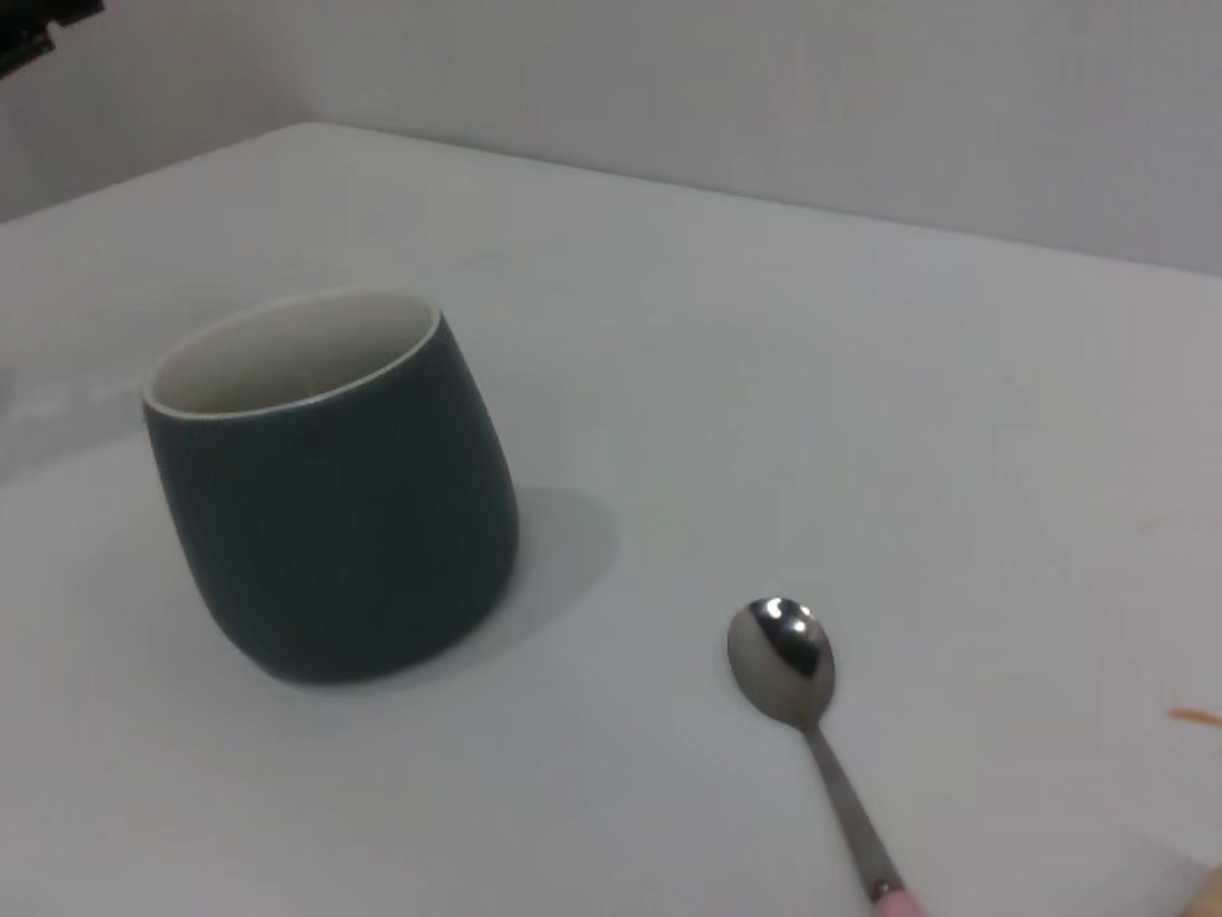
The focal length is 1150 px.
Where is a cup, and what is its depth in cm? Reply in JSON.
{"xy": [337, 486], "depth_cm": 29.1}
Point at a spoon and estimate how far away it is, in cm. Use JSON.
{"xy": [783, 663], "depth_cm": 29.9}
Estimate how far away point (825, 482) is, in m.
0.368
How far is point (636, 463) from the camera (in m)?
0.399
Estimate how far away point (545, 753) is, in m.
0.288
